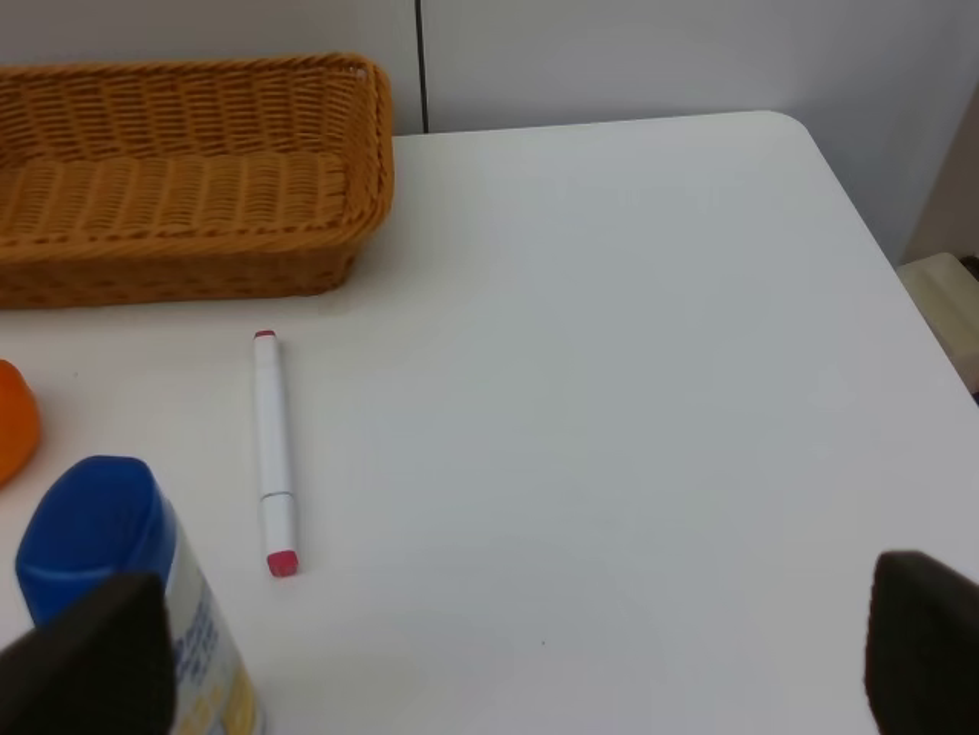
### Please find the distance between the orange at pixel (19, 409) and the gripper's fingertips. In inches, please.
15.5 in.

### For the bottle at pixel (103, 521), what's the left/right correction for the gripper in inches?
4.1 in to the left.

